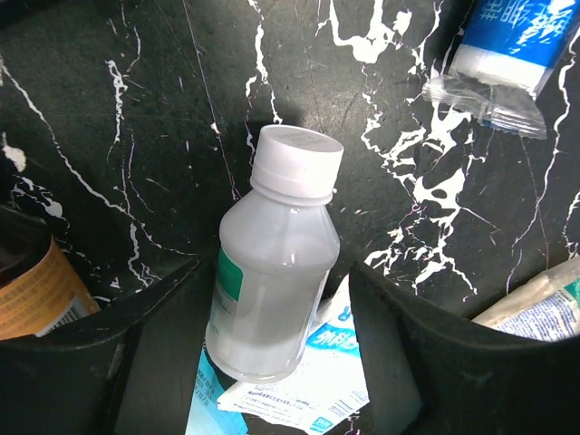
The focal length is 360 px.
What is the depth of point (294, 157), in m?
0.108
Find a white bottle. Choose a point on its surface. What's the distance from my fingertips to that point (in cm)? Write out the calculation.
Where the fingertips would meet: pixel (279, 265), depth ≈ 14.9 cm
White bottle: pixel (281, 245), depth ≈ 11.9 cm
Ahead = object depth - fingertip depth = 11.9 - 14.9 = -3.0 cm
Right of the fingertips ≈ 0.1 cm
Down from the fingertips ≈ -1.0 cm
Total distance = sqrt(ahead^2 + right^2 + down^2) = sqrt((-3.0)^2 + 0.1^2 + (-1.0)^2) = 3.2 cm
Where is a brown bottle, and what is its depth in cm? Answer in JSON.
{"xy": [45, 296], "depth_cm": 11.3}
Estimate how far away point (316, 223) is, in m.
0.122
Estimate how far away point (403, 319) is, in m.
0.083
